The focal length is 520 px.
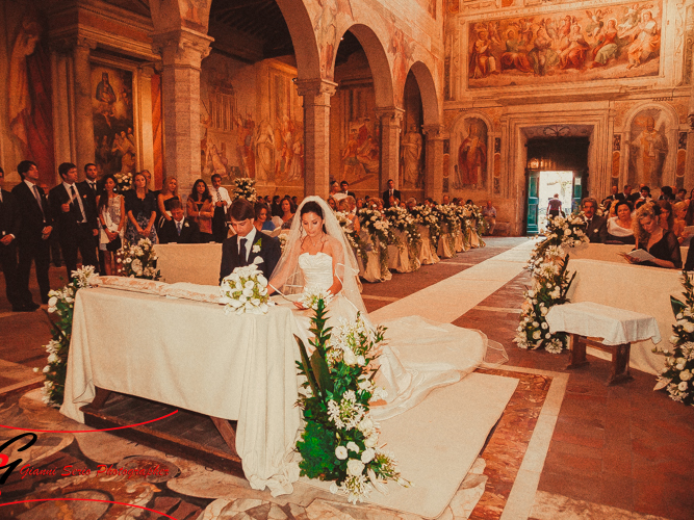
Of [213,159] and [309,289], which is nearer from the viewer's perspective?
[309,289]

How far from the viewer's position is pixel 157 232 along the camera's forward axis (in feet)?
25.1

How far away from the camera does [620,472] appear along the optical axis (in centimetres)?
309

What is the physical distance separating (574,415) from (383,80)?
14.1 meters

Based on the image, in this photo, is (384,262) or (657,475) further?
(384,262)

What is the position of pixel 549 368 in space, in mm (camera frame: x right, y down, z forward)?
(1986, 1065, 5061)

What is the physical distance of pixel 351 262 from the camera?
4856 mm

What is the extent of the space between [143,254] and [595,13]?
19.9 metres

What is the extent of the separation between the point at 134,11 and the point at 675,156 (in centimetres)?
1825

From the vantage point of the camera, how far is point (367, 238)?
1024 cm

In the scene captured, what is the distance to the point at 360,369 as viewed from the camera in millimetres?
2877

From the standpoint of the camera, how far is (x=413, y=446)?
132 inches

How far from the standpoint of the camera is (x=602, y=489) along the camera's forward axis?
2.91 metres

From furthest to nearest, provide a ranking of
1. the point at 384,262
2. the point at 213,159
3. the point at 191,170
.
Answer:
the point at 213,159
the point at 384,262
the point at 191,170

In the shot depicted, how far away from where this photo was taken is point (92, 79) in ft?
43.8

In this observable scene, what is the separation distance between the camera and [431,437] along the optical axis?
3.47m

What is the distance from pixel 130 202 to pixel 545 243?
6.00 meters

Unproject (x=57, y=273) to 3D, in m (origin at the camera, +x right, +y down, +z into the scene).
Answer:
(-5.80, 0.26, 10.31)

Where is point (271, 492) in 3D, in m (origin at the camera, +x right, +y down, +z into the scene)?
(-0.43, 1.30, 2.89)

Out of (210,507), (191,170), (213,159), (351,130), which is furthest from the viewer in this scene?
(351,130)

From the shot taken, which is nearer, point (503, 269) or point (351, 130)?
point (503, 269)

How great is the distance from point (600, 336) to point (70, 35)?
1316 centimetres

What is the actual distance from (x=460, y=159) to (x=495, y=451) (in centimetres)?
1957
